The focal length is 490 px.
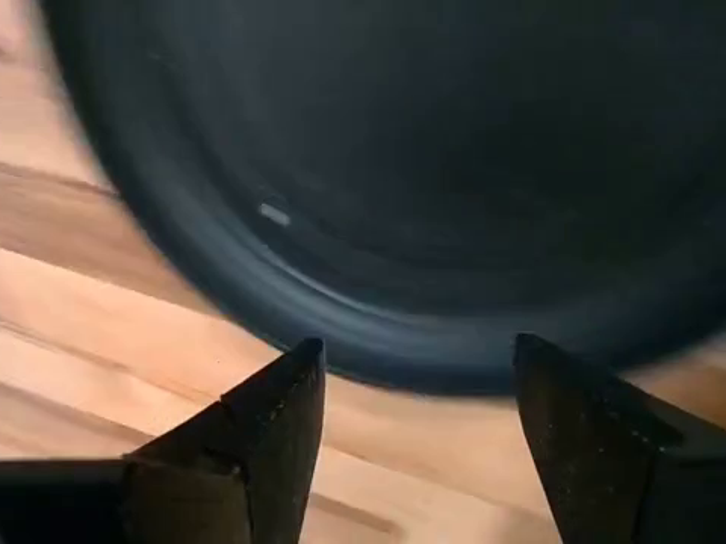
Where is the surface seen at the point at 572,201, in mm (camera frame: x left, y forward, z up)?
(-56, 130, 19)

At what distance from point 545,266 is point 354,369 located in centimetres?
6.9

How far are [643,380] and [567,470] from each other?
0.095 meters

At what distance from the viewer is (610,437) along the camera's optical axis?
6.8 centimetres

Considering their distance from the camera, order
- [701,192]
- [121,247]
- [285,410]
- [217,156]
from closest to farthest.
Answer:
[285,410] < [701,192] < [217,156] < [121,247]

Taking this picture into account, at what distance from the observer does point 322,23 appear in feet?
0.405

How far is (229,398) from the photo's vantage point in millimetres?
75

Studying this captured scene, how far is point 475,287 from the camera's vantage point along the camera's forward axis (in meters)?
0.145

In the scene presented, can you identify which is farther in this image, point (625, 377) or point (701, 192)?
point (625, 377)

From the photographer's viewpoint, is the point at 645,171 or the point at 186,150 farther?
the point at 186,150

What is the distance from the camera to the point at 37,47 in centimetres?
15.2

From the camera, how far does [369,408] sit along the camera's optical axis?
0.198 m

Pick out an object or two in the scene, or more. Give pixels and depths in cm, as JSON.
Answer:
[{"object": "table", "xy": [18, 304], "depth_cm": 21.9}, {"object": "black plate", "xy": [486, 168], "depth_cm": 13.2}]

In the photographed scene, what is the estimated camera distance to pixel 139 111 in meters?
0.149

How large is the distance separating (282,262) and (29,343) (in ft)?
0.498

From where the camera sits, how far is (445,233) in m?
0.143

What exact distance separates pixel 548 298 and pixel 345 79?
0.282 feet

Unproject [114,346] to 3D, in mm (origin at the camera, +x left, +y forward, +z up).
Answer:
(109, 216, -33)
